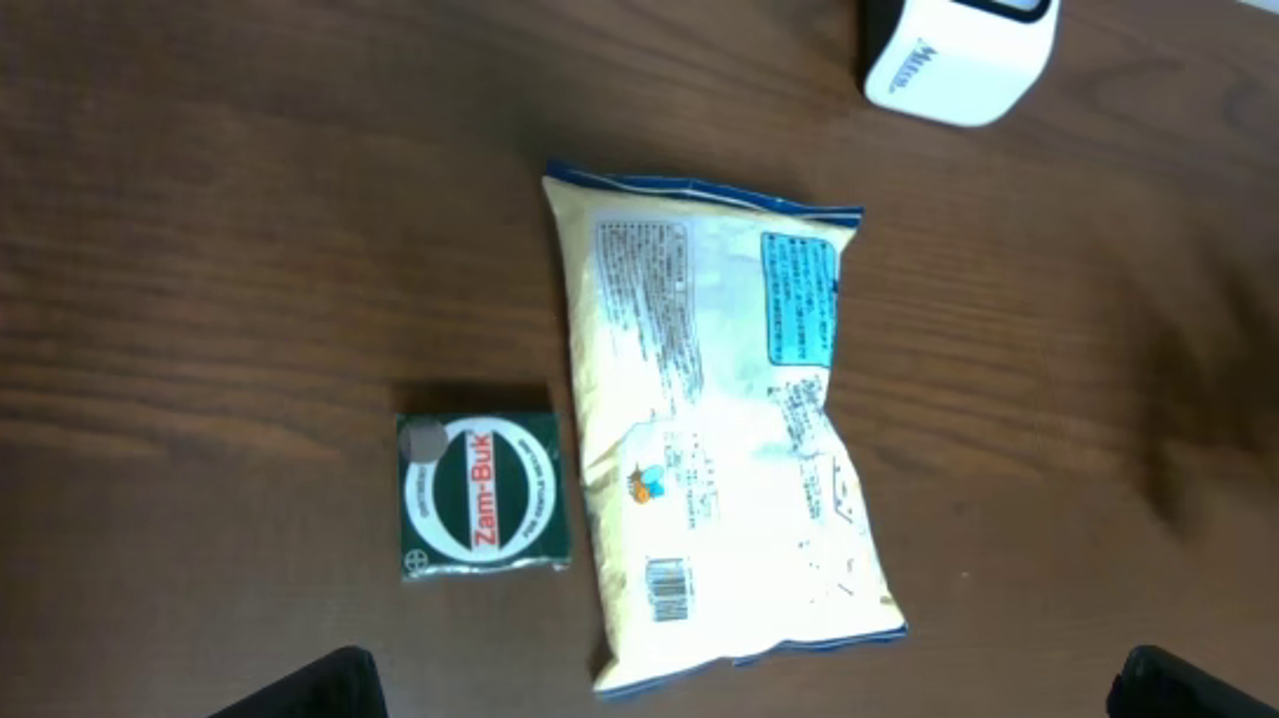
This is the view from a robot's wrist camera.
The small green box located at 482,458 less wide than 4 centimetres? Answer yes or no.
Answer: No
